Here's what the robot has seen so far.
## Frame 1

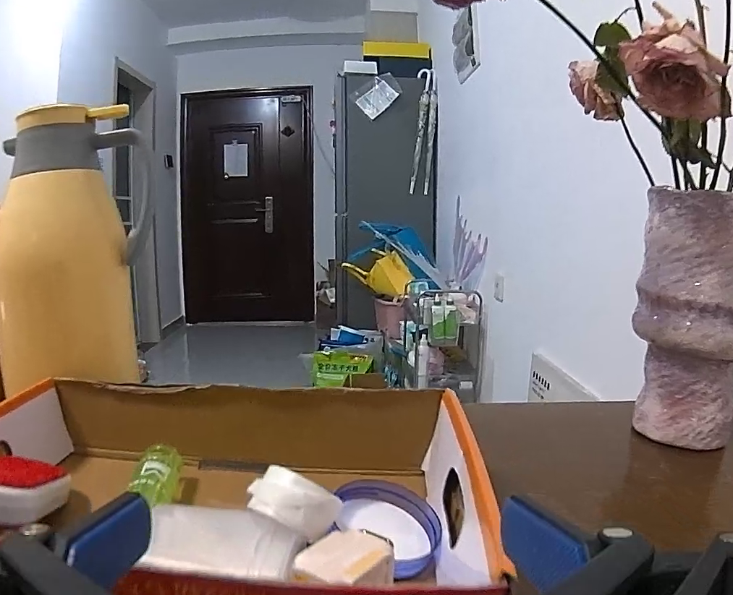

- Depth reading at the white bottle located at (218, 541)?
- 23 centimetres
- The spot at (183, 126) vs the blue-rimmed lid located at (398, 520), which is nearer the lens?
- the blue-rimmed lid located at (398, 520)
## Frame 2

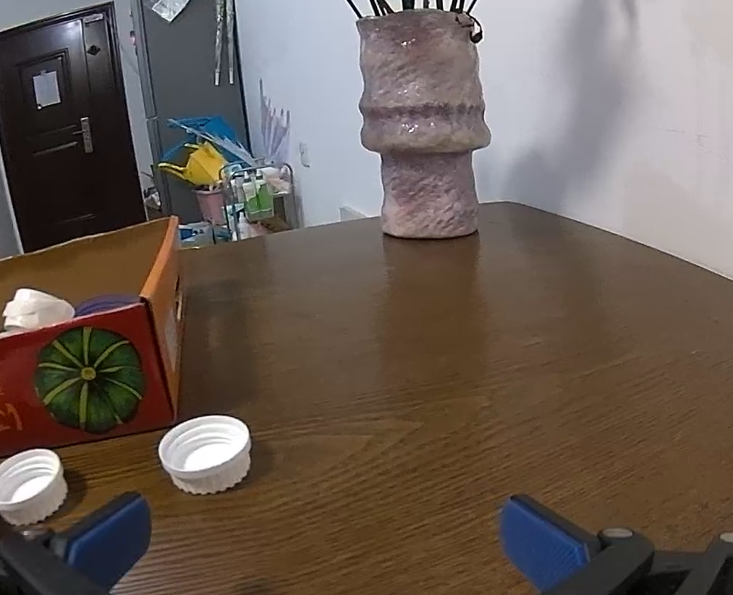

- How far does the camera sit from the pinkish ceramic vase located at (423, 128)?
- 51 centimetres
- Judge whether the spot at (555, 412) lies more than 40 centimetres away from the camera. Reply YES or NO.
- NO
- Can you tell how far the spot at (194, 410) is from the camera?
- 28 centimetres
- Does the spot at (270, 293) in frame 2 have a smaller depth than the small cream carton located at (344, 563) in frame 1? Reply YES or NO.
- NO
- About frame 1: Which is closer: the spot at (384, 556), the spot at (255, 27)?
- the spot at (384, 556)
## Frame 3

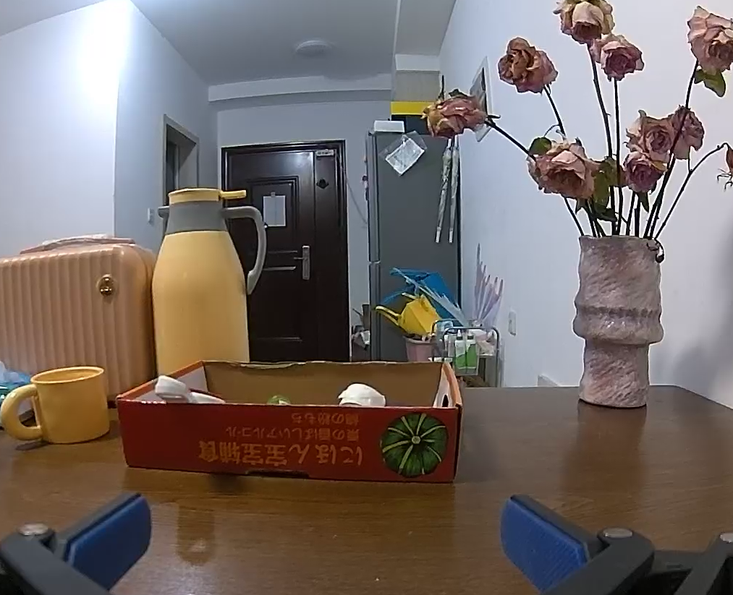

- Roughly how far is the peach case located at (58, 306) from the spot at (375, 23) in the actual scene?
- 357 centimetres
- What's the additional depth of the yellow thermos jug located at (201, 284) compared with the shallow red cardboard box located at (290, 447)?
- 25 centimetres
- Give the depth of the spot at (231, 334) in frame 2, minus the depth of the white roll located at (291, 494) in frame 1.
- 12 centimetres
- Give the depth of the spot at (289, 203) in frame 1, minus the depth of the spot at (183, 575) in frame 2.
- 442 centimetres
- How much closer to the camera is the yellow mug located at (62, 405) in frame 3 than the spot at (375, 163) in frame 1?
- 240 centimetres
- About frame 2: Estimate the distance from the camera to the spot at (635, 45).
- 47 centimetres
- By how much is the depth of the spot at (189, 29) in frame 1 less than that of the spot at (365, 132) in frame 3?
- 83 centimetres
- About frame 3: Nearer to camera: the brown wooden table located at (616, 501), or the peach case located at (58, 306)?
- the brown wooden table
